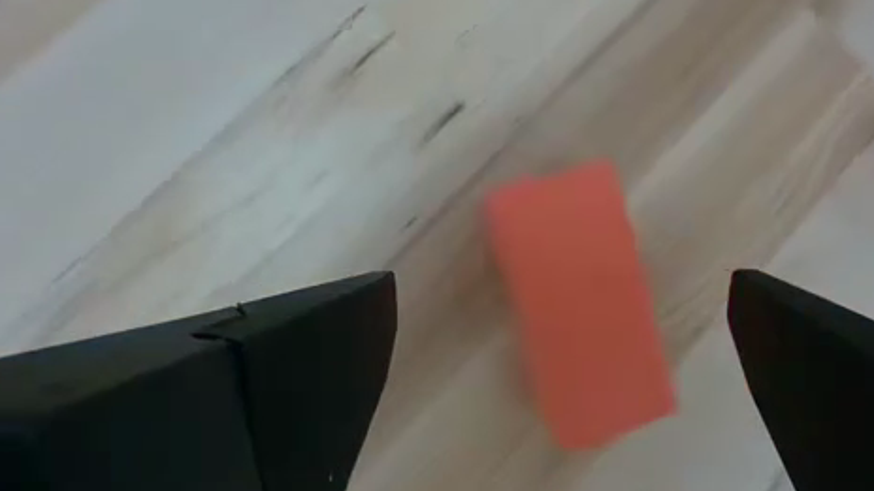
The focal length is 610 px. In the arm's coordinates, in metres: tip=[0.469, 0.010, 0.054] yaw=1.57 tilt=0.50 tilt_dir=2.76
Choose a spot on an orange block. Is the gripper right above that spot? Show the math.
Orange block: pixel (564, 237)
Spot straight below the gripper: (533, 294)
Offset right in the picture ≈ 0.007 m
Offset up in the picture ≈ 0.013 m
Picture right, in the arm's axes = (cos(yaw), sin(yaw)) = (cos(1.57), sin(1.57)) = (0.001, 1.000)
Picture up, in the arm's axes = (-sin(yaw), cos(yaw)) = (-1.000, 0.001)
Move = offset right × picture right + offset up × picture up = 0.007 × (0.001, 1.000) + 0.013 × (-1.000, 0.001) = (-0.013, 0.007) m
New position = tip + move = (0.469, 0.010) + (-0.013, 0.007) = (0.456, 0.017) m
Length of the move = √((-0.013)² + 0.007²) = 0.015 m
Lined up (within 0.02 m)? 0.015 < 0.02, so yes
